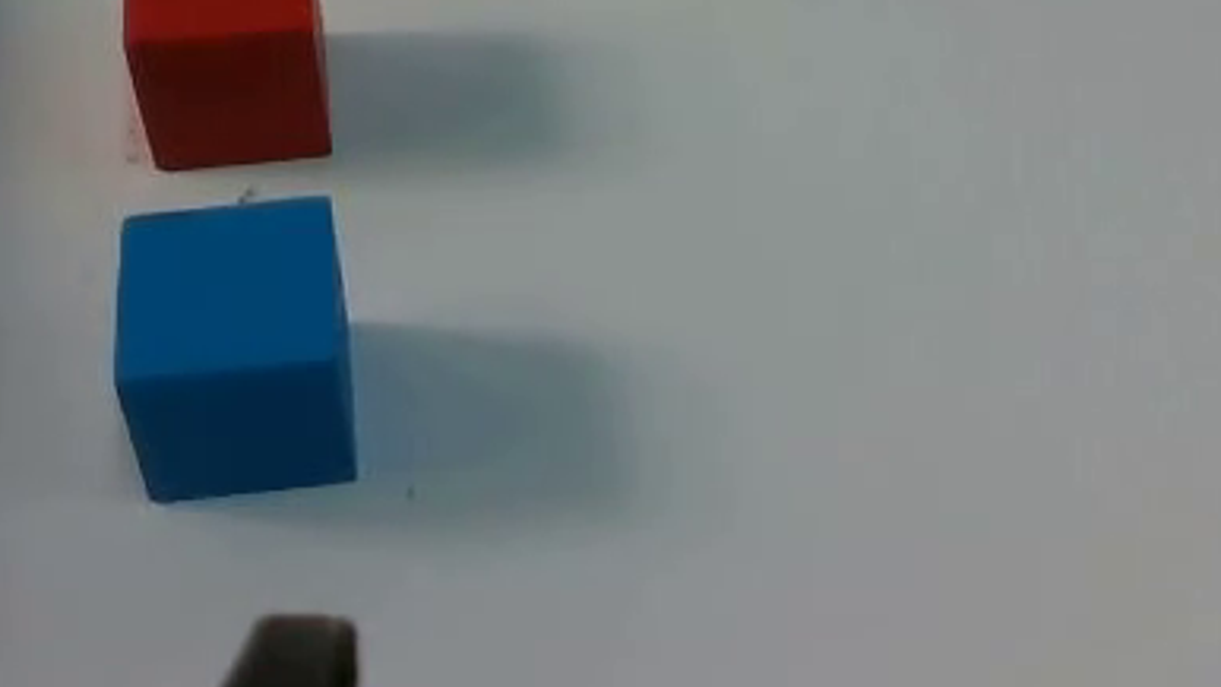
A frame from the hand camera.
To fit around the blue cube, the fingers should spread 0.050 m.
